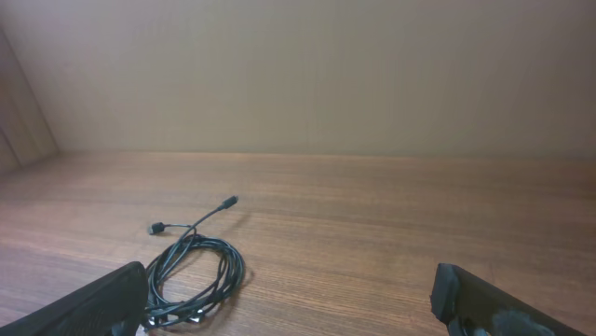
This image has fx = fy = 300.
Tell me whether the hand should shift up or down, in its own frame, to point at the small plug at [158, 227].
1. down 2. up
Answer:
1. down
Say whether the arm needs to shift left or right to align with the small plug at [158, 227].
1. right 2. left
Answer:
2. left
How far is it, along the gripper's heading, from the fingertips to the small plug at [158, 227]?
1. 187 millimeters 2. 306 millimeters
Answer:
2. 306 millimeters
